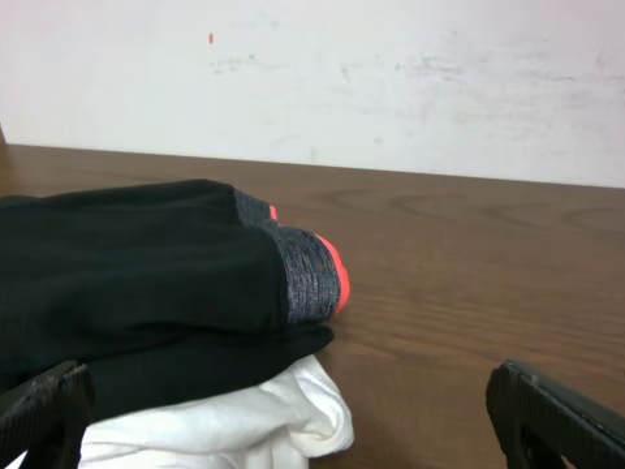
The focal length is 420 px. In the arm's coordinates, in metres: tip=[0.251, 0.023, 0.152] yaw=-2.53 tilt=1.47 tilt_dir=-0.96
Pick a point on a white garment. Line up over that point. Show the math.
White garment: pixel (268, 425)
Spot straight below the gripper: below the image
Error right in the image ≈ -0.006 m
Error up in the image ≈ 0.066 m
Image right, in the arm's axes = (cos(yaw), sin(yaw)) = (cos(-2.53), sin(-2.53)) = (-0.819, -0.574)
Image up, in the arm's axes = (-sin(yaw), cos(yaw)) = (0.574, -0.819)
Move = error right * image right + error up * image up = -0.006 * (-0.819, -0.574) + 0.066 * (0.574, -0.819) = (0.043, -0.051) m
New position = tip + move = (0.251, 0.023) + (0.043, -0.051) = (0.294, -0.028) m
Length of the move = sqrt(0.043^2 + (-0.051)^2) = 0.067 m
Already lined up (within 0.02 m)? 0.067 >= 0.02, so no
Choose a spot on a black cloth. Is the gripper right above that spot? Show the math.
Black cloth: pixel (124, 280)
Spot straight below the gripper: below the image
Error right in the image ≈ -0.079 m
Error up in the image ≈ 0.100 m
Image right, in the arm's axes = (cos(yaw), sin(yaw)) = (cos(-2.53), sin(-2.53)) = (-0.819, -0.574)
Image up, in the arm's axes = (-sin(yaw), cos(yaw)) = (0.574, -0.819)
Move = error right * image right + error up * image up = -0.079 * (-0.819, -0.574) + 0.100 * (0.574, -0.819) = (0.122, -0.037) m
New position = tip + move = (0.251, 0.023) + (0.122, -0.037) = (0.373, -0.014) m
Length of the move = sqrt(0.122^2 + (-0.037)^2) = 0.127 m
Lined up (within 0.02 m)? 0.127 >= 0.02, so no
